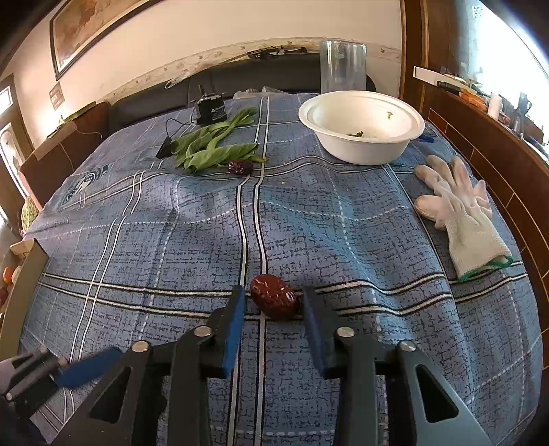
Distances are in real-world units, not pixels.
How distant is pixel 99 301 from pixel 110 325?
0.101 feet

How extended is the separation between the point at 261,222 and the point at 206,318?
0.08 m

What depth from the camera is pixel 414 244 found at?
0.422ft

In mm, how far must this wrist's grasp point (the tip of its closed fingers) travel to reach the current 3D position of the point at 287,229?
44

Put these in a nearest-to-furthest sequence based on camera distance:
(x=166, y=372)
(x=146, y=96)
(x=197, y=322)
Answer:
(x=166, y=372) < (x=197, y=322) < (x=146, y=96)

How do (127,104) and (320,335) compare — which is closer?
(320,335)

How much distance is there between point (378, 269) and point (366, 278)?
1.8cm

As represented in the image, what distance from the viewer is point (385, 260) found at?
0.428ft

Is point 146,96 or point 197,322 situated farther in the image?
point 146,96

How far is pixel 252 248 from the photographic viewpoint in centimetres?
14.8

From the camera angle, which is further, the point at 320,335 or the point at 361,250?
the point at 361,250

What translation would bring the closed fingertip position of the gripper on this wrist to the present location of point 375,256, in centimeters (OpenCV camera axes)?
(7.2, -2.3, 0.6)

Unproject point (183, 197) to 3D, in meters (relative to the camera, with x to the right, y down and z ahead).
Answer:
(-0.083, -0.037, 0.186)

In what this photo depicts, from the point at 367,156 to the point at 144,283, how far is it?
0.24 meters

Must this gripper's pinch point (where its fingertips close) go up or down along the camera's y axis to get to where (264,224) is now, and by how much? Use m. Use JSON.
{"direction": "up", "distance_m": 0.045}

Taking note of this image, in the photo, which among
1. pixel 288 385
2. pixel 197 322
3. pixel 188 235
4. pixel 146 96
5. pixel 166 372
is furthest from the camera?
pixel 146 96

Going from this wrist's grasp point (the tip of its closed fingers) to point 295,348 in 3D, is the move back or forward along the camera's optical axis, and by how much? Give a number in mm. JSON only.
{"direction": "back", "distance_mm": 23}

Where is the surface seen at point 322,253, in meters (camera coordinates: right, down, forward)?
(0.032, 0.010, 0.129)

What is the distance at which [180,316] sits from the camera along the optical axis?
125mm

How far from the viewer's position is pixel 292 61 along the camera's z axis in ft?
2.76

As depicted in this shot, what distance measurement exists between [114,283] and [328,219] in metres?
0.19

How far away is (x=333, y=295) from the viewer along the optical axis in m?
0.11

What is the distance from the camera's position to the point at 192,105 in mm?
1011

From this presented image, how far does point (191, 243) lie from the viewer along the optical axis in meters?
0.17

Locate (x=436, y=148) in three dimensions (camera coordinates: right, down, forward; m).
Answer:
(0.245, -0.130, 0.220)

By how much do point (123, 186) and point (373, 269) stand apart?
0.31 meters

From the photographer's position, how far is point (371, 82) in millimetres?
837
